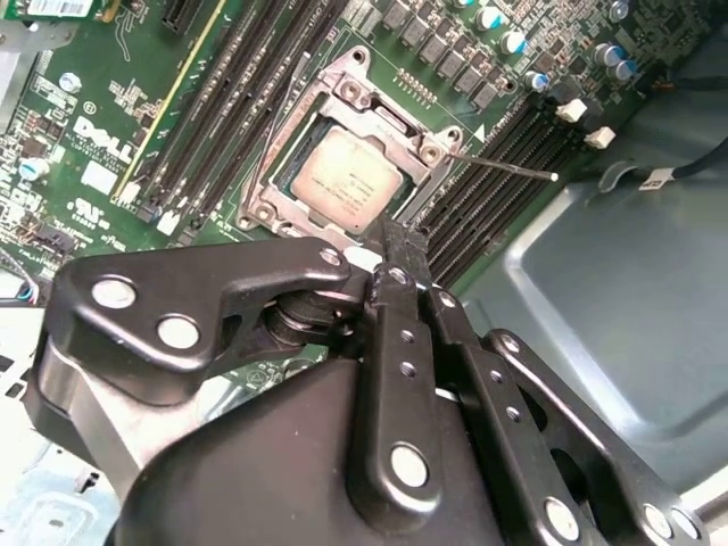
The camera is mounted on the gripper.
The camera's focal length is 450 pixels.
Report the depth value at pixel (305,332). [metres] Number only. 0.11
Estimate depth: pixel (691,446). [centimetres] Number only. 12
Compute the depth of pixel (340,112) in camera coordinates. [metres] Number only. 0.20
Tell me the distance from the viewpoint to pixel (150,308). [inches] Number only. 3
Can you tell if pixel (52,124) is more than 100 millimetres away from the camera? yes
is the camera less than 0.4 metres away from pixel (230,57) yes
